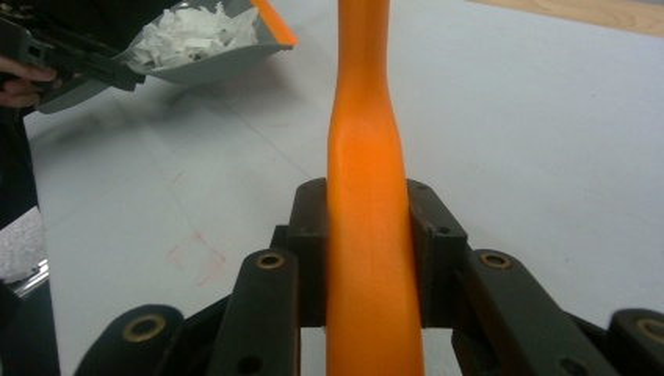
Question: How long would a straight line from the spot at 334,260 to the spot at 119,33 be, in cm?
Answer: Just about 126.7 cm.

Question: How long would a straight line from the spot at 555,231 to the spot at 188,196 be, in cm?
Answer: Just about 26.4 cm.

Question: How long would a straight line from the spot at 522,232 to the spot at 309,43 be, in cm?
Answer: Just about 32.8 cm.

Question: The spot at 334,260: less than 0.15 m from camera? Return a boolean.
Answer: true

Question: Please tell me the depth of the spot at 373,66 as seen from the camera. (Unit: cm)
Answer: The spot at 373,66 sits about 10.4 cm away.

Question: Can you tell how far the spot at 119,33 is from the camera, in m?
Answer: The spot at 119,33 sits about 1.047 m away.

